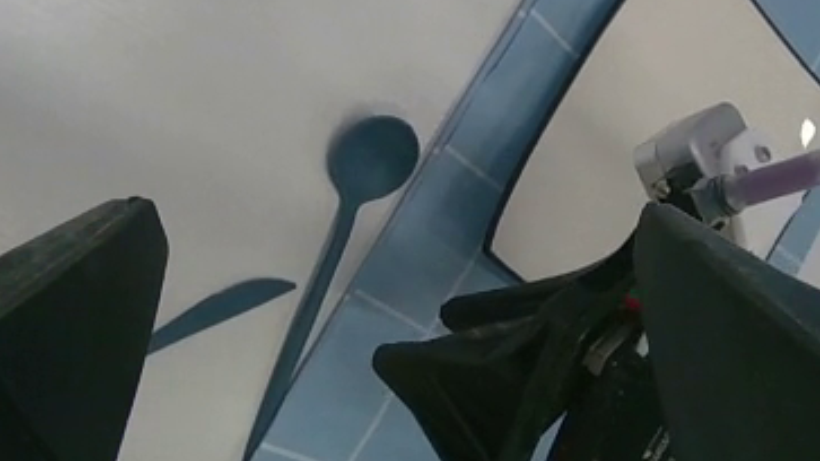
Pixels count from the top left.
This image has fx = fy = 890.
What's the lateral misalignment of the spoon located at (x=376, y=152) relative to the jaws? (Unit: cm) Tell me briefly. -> Around 2.0 cm left.
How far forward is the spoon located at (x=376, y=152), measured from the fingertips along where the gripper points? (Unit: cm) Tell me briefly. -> About 16.7 cm.
